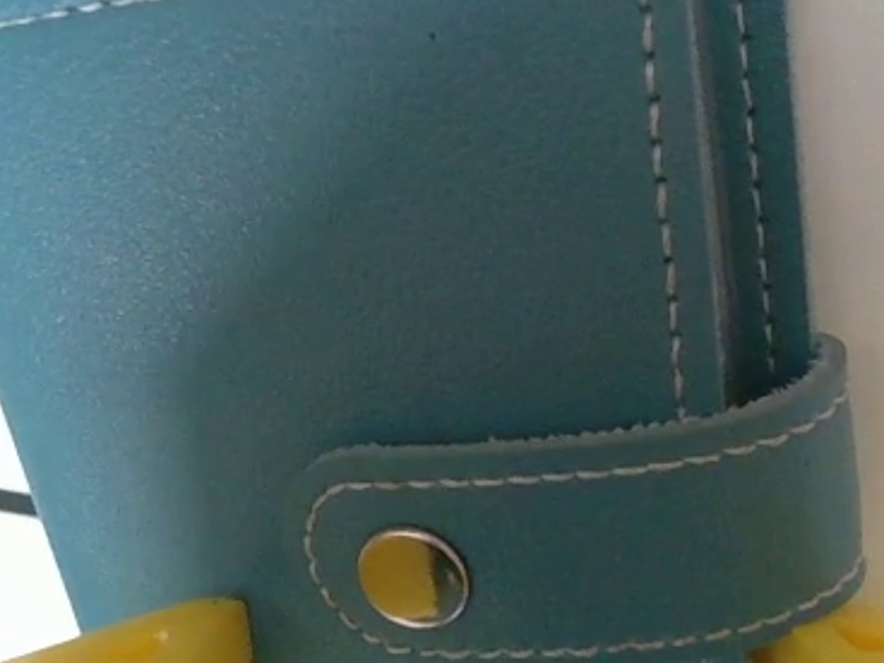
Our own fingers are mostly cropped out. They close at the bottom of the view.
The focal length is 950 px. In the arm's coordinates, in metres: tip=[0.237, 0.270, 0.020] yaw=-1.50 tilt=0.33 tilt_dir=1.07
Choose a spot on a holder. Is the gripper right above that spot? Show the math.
Holder: pixel (335, 188)
Spot straight below the gripper: (498, 643)
Gap right in the picture ≈ -0.009 m
Gap up in the picture ≈ 0.048 m
Picture right, in the arm's axes = (cos(yaw), sin(yaw)) = (cos(-1.50), sin(-1.50)) = (0.071, -0.997)
Picture up, in the arm's axes = (-sin(yaw), cos(yaw)) = (0.997, 0.071)
Move = gap right · picture right + gap up · picture up = -0.009 · (0.071, -0.997) + 0.048 · (0.997, 0.071) = (0.047, 0.012) m
Goal = tip + move = (0.237, 0.270) + (0.047, 0.012) = (0.284, 0.282) m
Distance to move = √(0.047² + 0.012²) = 0.049 m
Lined up (within 0.02 m)? 0.049 ≥ 0.02, so no
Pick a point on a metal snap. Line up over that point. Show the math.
Metal snap: pixel (411, 577)
Spot straight below the gripper: (498, 643)
Gap right in the picture ≈ -0.002 m
Gap up in the picture ≈ 0.018 m
Picture right, in the arm's axes = (cos(yaw), sin(yaw)) = (cos(-1.50), sin(-1.50)) = (0.071, -0.997)
Picture up, in the arm's axes = (-sin(yaw), cos(yaw)) = (0.997, 0.071)
Move = gap right · picture right + gap up · picture up = -0.002 · (0.071, -0.997) + 0.018 · (0.997, 0.071) = (0.018, 0.003) m
Goal = tip + move = (0.237, 0.270) + (0.018, 0.003) = (0.255, 0.273) m
Distance to move = √(0.018² + 0.003²) = 0.018 m
Already lined up (within 0.02 m)? 0.018 < 0.02, so yes
